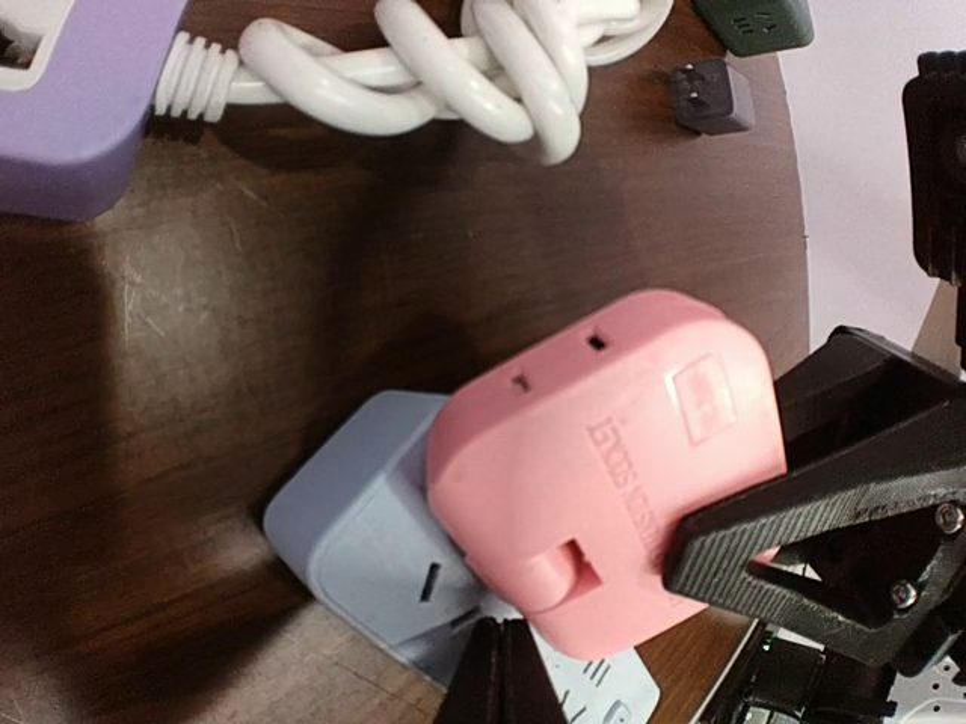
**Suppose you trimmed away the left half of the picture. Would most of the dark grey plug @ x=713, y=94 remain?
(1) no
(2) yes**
2

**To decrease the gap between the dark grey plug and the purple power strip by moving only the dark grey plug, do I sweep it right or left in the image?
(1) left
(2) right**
1

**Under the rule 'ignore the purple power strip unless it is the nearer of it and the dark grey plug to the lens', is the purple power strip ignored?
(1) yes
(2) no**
2

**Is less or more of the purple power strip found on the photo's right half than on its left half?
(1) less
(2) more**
1

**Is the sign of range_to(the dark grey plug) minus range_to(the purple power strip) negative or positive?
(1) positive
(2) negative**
1

